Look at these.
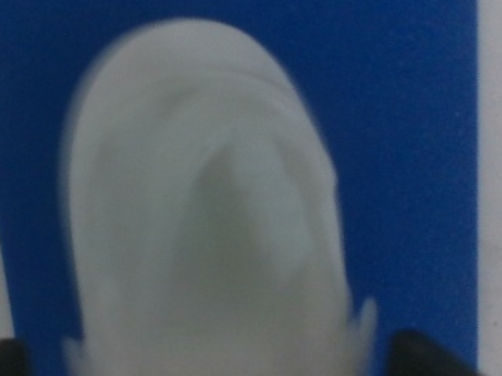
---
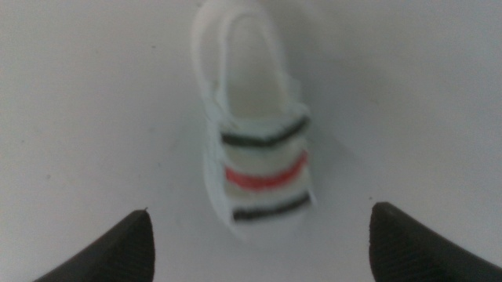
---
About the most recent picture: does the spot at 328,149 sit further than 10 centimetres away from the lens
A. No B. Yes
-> B
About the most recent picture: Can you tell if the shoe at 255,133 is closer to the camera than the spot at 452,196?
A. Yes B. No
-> A
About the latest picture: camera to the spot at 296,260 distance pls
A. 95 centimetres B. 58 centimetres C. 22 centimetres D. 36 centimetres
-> C
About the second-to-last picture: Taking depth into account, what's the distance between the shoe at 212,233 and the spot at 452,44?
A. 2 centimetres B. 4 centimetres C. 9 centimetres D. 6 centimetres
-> D
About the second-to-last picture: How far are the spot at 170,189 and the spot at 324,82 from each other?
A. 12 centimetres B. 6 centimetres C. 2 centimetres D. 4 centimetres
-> D
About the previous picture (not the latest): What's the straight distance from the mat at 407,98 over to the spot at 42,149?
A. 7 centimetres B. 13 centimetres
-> A
